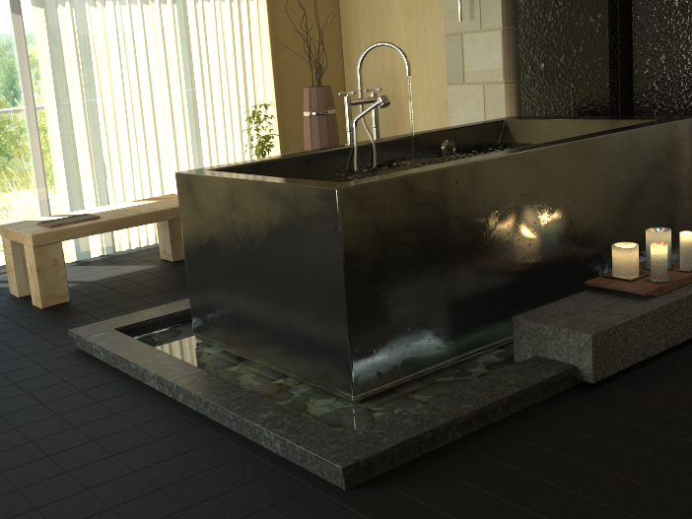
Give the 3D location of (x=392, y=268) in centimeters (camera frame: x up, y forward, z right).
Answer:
(-3, 298, 16)

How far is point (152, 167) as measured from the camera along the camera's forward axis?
5.78m

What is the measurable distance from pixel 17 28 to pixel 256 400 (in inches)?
139

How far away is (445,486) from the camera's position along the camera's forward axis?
2409mm

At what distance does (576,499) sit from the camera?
2.30m

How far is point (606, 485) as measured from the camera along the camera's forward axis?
7.77 ft

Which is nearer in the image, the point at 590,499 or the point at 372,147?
the point at 590,499

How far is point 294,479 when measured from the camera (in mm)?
2497

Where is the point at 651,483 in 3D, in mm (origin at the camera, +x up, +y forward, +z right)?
(-584, 2365, 794)

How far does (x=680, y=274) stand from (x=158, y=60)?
145 inches

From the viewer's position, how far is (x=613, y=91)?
15.5 ft

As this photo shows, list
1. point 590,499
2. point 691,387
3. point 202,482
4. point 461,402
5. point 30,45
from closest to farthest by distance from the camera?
1. point 590,499
2. point 202,482
3. point 461,402
4. point 691,387
5. point 30,45

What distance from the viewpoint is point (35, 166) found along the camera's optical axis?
5.48 m

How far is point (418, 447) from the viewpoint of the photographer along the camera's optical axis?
2.58m

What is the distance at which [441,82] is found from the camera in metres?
6.04

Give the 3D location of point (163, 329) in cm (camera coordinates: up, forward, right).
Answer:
(-32, 396, -84)

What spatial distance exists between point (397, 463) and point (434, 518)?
0.30m

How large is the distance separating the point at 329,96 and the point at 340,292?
311 centimetres

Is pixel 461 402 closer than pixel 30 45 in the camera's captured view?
Yes

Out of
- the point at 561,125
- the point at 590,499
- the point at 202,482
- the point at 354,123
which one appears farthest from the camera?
the point at 561,125

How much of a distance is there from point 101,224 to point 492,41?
2.52 metres

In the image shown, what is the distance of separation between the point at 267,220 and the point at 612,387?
1305 mm

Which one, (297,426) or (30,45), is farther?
(30,45)
